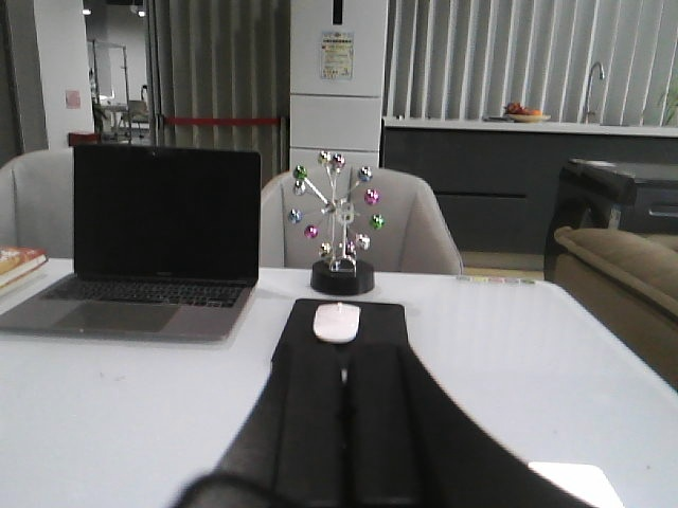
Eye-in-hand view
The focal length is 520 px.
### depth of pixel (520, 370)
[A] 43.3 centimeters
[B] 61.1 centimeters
[B]

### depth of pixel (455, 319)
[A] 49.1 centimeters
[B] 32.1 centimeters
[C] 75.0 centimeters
[C]

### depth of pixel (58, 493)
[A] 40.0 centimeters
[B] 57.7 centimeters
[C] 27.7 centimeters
[A]

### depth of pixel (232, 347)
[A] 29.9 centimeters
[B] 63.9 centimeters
[B]

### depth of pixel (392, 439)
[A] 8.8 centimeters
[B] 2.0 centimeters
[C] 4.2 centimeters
[A]

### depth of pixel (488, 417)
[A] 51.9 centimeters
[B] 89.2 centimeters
[A]

